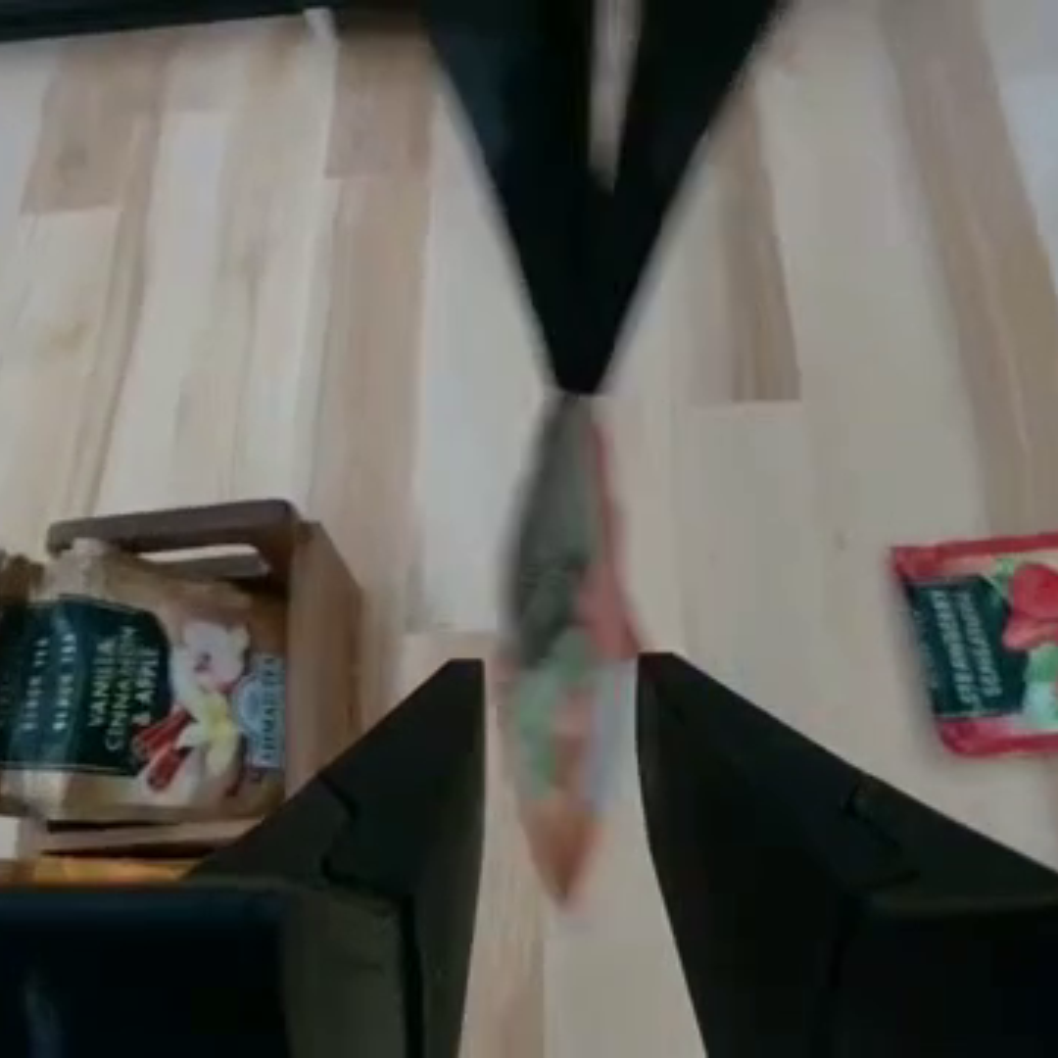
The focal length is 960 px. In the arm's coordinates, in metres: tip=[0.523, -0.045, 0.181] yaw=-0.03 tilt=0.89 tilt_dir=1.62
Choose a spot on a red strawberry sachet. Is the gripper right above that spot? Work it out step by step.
Red strawberry sachet: pixel (1050, 645)
Where the gripper would land: (587, 931)
Error right in the picture ≈ 0.137 m
Error up in the picture ≈ 0.072 m
Picture right, in the arm's axes = (cos(yaw), sin(yaw)) = (cos(-0.03), sin(-0.03)) = (1.000, -0.030)
Picture up, in the arm's axes = (-sin(yaw), cos(yaw)) = (0.030, 1.000)
Move = error right × picture right + error up × picture up = 0.137 × (1.000, -0.030) + 0.072 × (0.030, 1.000) = (0.139, 0.068) m
Goal = tip + move = (0.523, -0.045) + (0.139, 0.068) = (0.662, 0.023) m
Length of the move = √(0.139² + 0.068²) = 0.155 m
Lined up (within 0.02 m)? 0.155 ≥ 0.02, so no
